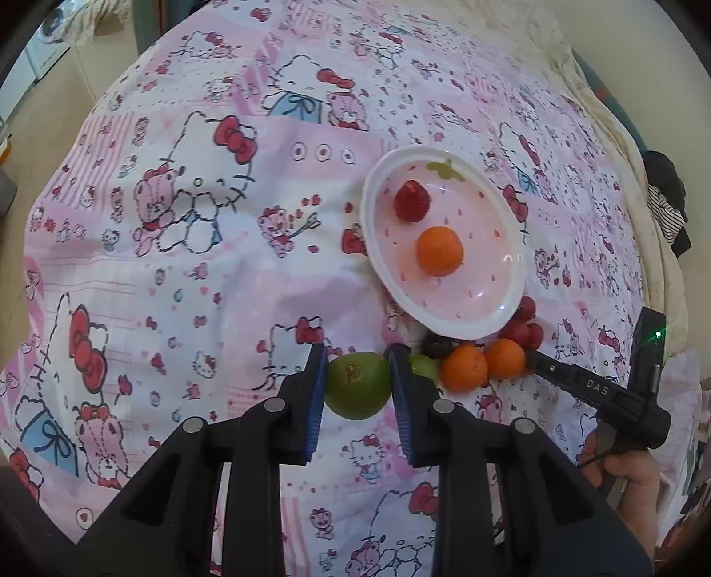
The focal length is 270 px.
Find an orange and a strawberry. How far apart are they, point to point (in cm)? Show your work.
Orange: at (439, 251), depth ~ 21.9 cm
Strawberry: at (412, 202), depth ~ 22.7 cm
Difference across the image ~ 4.8 cm
Depth difference = 22.7 - 21.9 = 0.8 cm
Distance = sqrt(difference across the image**2 + depth difference**2) = sqrt(4.8**2 + 0.8**2) = 4.9 cm
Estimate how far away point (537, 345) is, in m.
0.242
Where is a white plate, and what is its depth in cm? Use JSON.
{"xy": [365, 213], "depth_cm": 21.2}
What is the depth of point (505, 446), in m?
0.062
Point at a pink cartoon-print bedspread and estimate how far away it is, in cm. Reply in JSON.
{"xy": [200, 275], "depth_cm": 16.0}
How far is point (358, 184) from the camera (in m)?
0.230
